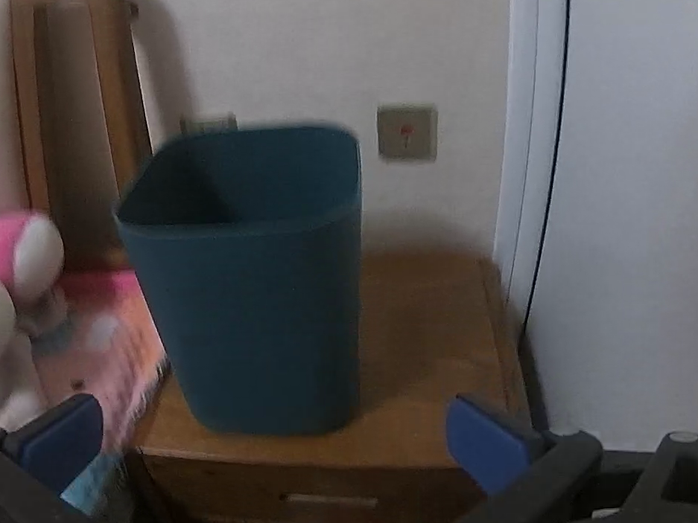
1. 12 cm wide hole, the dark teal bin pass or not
Nope
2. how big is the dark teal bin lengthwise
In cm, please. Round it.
Approx. 34 cm
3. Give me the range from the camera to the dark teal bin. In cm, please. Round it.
Approx. 43 cm
